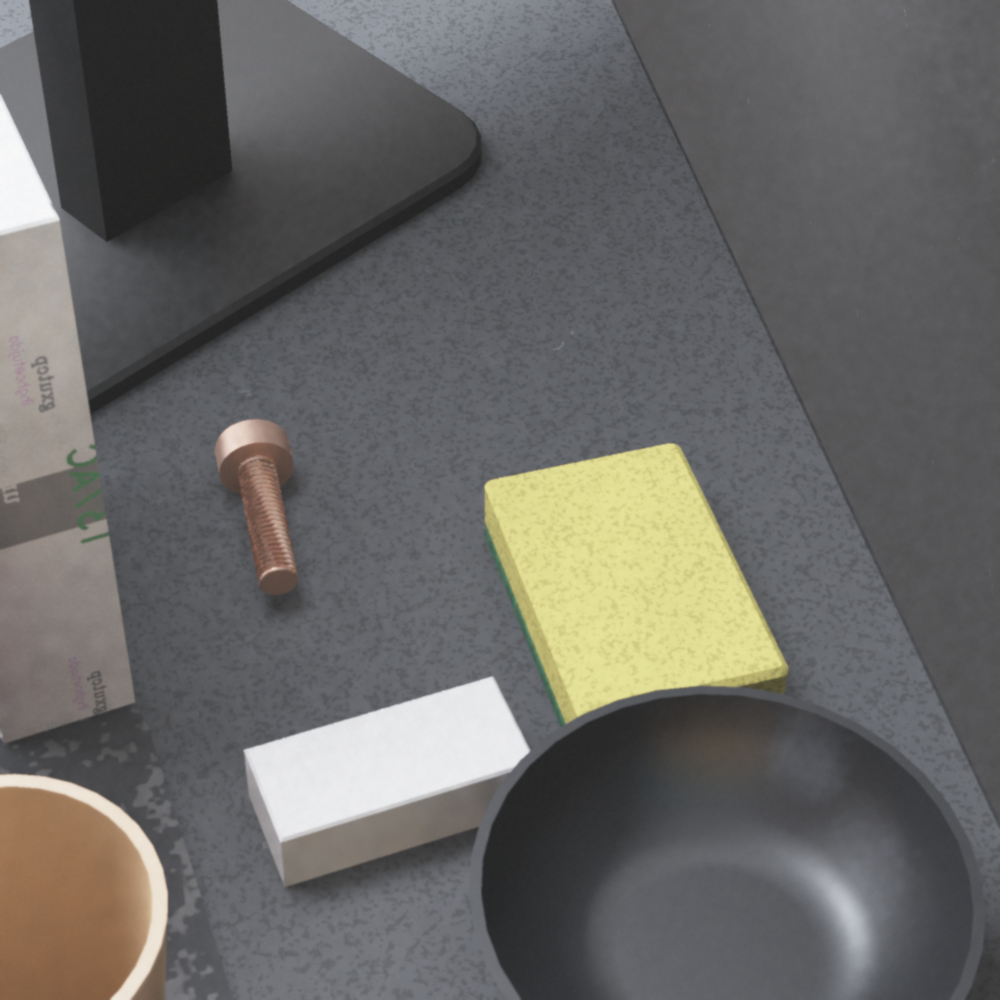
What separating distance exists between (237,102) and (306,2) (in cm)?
7.9

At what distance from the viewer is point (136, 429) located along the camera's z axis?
759 millimetres

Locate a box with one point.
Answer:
(382, 779)

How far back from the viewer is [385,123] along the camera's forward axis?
85.2 cm

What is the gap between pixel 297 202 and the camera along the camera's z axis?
0.822 meters

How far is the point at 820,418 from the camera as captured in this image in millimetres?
1237

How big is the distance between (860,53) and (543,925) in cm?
58.6

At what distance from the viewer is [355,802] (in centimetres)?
63.3

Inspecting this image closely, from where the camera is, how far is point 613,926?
62.8 centimetres

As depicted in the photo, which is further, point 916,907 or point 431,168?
point 431,168

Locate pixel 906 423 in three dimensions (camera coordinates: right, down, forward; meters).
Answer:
(0.188, -0.035, 1.112)

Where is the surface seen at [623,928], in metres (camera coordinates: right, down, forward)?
(0.032, 0.112, 0.628)

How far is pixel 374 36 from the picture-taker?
905mm

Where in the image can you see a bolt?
(259, 482)

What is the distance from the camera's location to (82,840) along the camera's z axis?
530 mm

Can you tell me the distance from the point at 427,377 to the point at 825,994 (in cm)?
25.5

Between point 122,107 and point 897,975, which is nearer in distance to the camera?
point 897,975

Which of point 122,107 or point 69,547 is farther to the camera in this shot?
point 122,107

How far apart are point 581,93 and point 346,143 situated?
9.5 centimetres
